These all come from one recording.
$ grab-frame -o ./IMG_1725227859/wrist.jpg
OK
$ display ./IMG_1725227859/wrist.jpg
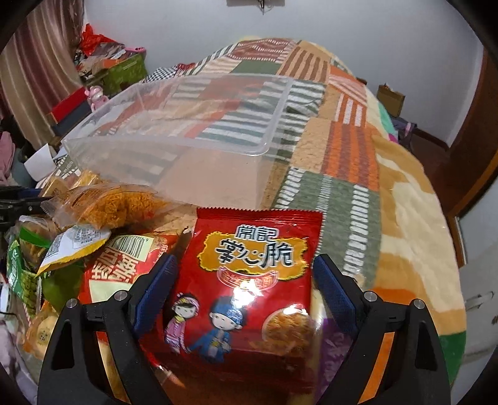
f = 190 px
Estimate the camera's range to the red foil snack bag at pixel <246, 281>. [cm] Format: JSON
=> {"answer_cm": 9.8}
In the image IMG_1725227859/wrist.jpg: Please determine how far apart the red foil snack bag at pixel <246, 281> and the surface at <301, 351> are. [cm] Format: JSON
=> {"answer_cm": 4.9}
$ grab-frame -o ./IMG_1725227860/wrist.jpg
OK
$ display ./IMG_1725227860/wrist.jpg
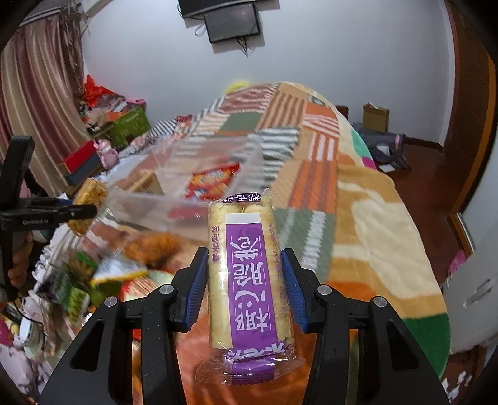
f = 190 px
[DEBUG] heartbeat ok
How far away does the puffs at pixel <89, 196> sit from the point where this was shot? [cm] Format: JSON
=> {"answer_cm": 18.8}
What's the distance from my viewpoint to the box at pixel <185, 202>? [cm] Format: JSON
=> {"answer_cm": 19.5}
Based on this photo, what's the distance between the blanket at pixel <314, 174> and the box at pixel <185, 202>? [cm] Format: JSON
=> {"answer_cm": 21.5}
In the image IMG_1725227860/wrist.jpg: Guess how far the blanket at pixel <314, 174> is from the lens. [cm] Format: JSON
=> {"answer_cm": 30.4}
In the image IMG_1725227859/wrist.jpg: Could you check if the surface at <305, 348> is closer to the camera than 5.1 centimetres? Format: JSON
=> {"answer": false}
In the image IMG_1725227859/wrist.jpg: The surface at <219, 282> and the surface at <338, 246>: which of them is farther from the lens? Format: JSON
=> {"answer": "surface at <338, 246>"}
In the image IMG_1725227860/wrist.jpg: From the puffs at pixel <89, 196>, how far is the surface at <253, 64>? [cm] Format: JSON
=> {"answer_cm": 152.8}
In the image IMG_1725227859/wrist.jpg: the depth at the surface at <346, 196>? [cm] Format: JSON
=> {"answer_cm": 16.1}
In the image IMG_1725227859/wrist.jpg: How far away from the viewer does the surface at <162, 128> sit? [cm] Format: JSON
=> {"answer_cm": 26.1}
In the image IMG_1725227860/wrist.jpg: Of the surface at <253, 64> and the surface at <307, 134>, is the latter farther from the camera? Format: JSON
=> {"answer": false}
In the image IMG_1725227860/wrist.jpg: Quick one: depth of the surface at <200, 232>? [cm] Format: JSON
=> {"answer_cm": 23.0}
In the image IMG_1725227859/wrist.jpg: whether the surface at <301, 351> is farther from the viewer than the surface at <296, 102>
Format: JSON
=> {"answer": false}
